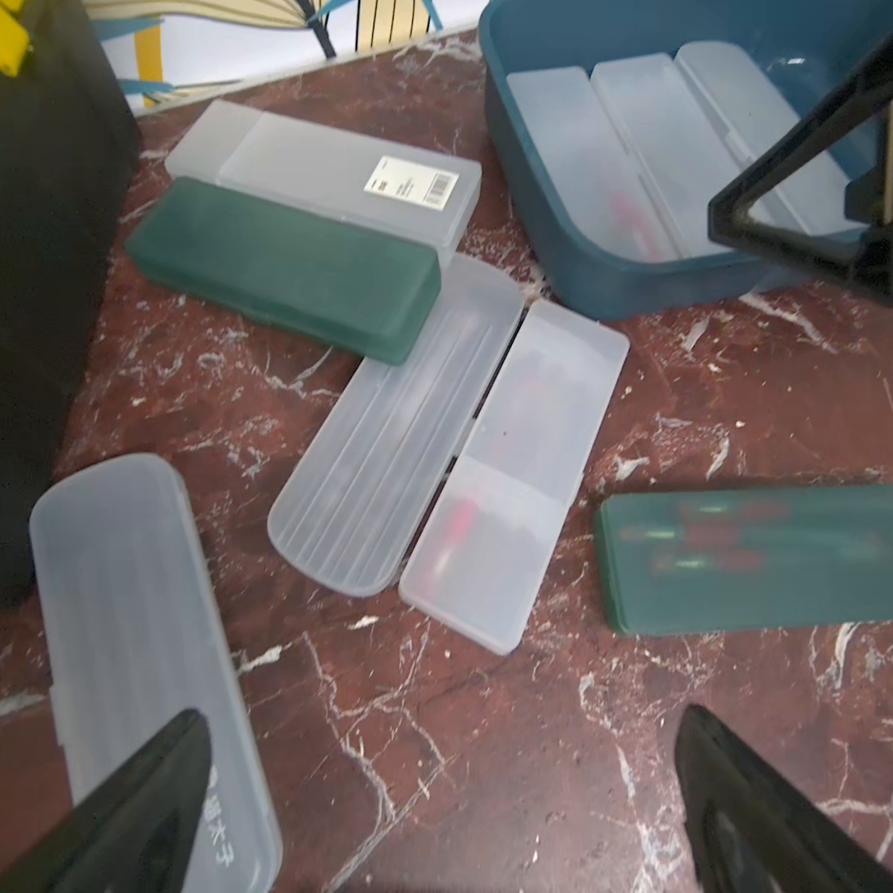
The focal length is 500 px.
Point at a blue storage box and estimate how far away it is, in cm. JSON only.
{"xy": [807, 42], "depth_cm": 44.9}
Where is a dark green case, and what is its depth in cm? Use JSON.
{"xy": [330, 280], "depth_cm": 30.2}
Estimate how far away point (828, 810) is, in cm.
25.4
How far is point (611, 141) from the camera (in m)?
0.381
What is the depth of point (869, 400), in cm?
34.5
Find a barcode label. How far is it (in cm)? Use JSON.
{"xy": [405, 181], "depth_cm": 33.4}
